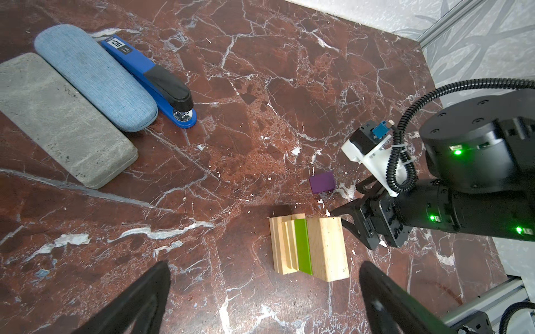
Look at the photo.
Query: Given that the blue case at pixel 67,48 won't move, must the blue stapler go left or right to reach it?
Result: Left
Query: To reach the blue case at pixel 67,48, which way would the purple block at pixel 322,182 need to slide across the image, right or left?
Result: Left
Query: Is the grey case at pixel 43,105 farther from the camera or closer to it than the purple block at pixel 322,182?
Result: Closer
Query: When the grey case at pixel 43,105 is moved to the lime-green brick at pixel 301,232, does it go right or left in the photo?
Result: Right
